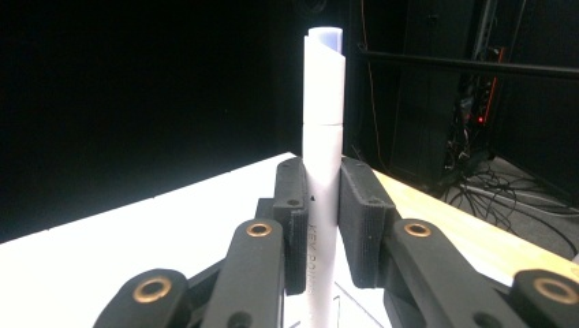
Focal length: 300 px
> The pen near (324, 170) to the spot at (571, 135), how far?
182.6 centimeters
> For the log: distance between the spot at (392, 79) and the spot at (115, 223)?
143.8 centimeters
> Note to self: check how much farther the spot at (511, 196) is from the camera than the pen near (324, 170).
152.4 centimeters
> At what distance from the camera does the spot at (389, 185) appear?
46.6 centimeters
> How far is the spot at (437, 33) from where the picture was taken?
132.0 centimeters
